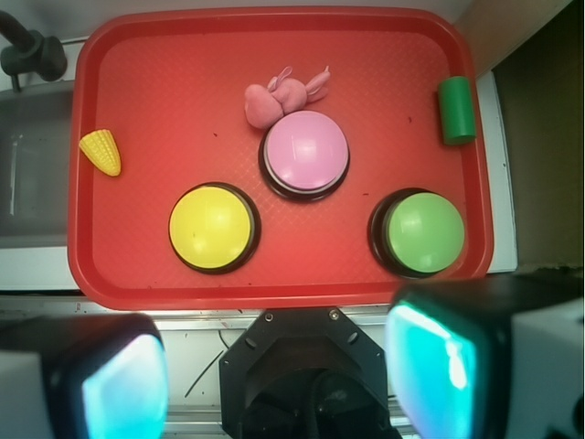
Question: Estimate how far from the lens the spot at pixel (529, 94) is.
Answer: Approximately 0.274 m.

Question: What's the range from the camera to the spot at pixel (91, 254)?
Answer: Approximately 0.288 m.

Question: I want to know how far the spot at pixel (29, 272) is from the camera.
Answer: Approximately 0.292 m.

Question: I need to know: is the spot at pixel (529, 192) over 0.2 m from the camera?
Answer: Yes.

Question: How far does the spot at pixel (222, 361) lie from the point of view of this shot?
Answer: Approximately 0.273 m.

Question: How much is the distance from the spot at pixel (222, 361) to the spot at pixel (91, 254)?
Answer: Approximately 0.164 m.

